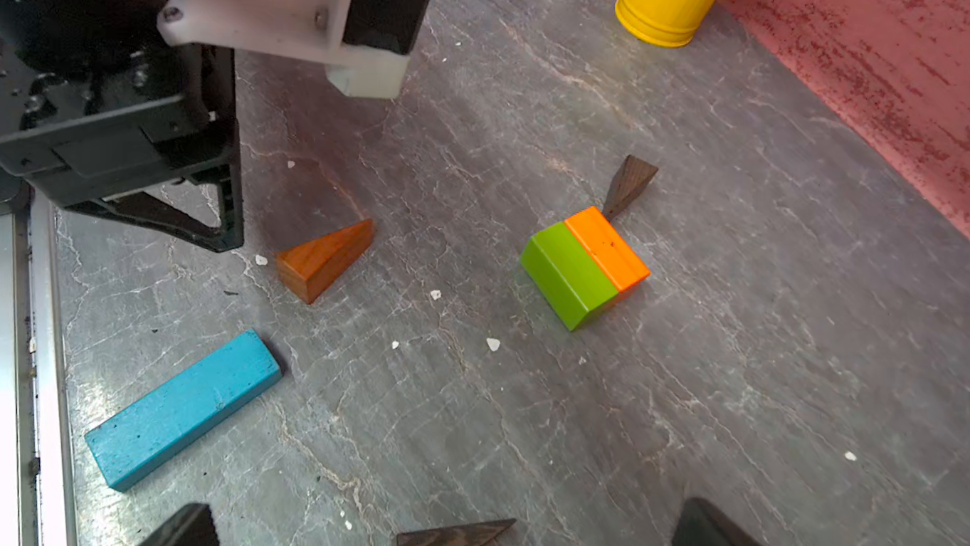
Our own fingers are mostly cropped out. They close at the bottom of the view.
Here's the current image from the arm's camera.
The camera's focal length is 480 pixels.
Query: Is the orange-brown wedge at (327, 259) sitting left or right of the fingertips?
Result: Left.
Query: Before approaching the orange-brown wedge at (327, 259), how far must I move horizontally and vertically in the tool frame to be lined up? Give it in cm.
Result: Left by 7.0 cm and down by 3.9 cm.
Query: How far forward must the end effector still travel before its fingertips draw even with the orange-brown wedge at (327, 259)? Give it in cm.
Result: Approx. 19.6 cm.
